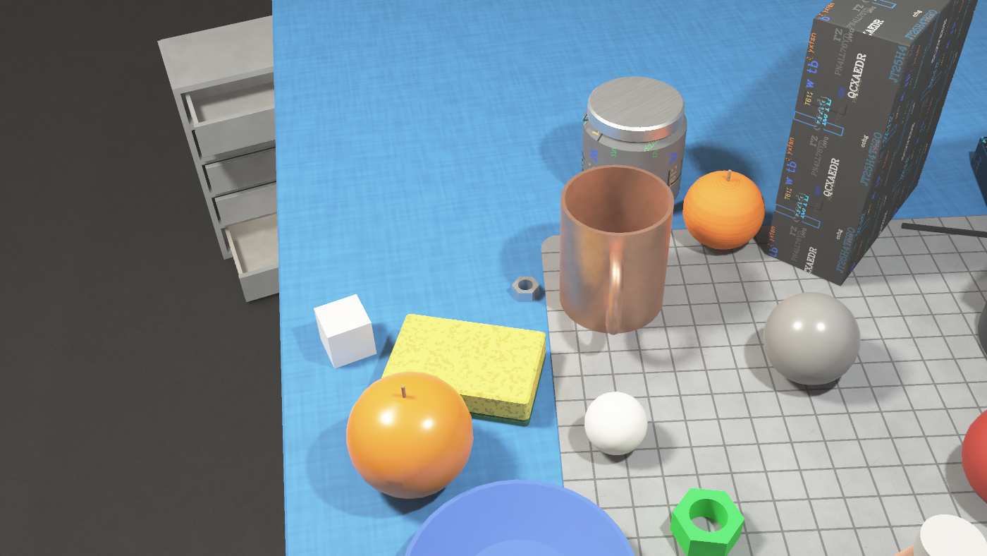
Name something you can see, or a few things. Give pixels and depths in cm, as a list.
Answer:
- sponge (475, 363): 70.5 cm
- nut (525, 284): 79.8 cm

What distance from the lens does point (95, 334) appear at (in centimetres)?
198.0

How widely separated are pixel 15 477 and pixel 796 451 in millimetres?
1513

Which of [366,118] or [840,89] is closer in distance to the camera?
[840,89]

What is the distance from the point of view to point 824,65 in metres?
0.684

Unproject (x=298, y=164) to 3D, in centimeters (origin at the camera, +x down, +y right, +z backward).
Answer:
(-10.9, -18.7, -93.7)

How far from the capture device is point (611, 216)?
781mm

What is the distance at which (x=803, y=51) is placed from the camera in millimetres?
1053

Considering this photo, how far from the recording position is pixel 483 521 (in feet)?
2.052

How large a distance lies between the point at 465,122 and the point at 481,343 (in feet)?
1.085

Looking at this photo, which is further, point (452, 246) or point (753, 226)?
point (452, 246)

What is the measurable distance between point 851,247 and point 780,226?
0.059 m

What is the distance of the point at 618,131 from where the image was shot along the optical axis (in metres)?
0.802

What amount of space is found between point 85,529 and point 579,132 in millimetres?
1178

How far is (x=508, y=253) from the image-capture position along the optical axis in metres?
0.833

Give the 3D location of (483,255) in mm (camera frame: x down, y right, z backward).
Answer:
(-19, -9, -832)

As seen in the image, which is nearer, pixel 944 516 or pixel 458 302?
pixel 944 516

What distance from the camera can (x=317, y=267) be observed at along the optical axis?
2.721 feet
